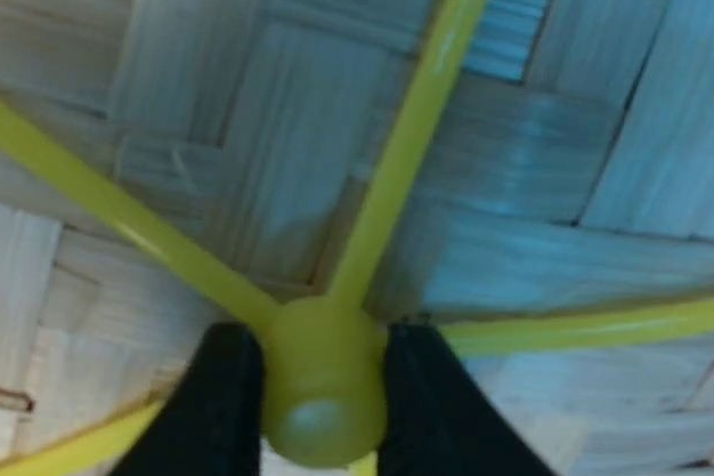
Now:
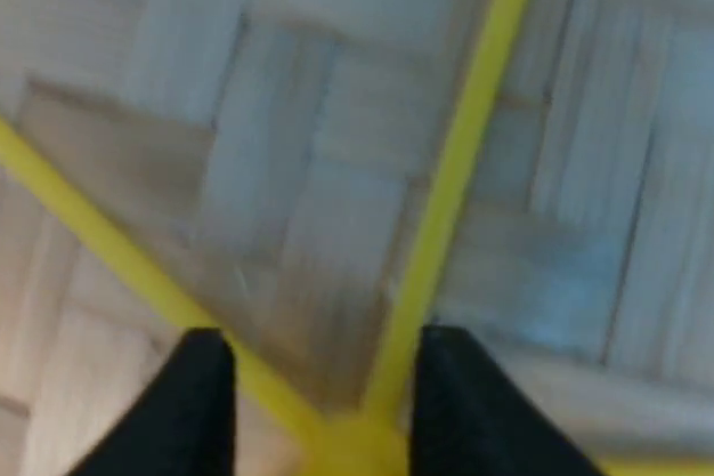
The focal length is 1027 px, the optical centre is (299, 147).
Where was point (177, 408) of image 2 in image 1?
on the gripper
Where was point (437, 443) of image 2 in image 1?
on the gripper
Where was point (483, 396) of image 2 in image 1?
on the gripper
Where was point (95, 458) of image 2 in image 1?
on the gripper
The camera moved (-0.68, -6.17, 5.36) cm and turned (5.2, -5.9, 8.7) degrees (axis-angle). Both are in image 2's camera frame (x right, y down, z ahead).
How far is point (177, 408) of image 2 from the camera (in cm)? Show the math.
In image 1: it moves with the camera, so can't triangulate
Estimated depth ≈ 9.4 cm
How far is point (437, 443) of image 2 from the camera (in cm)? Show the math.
In image 1: it moves with the camera, so can't triangulate
Estimated depth ≈ 10.2 cm
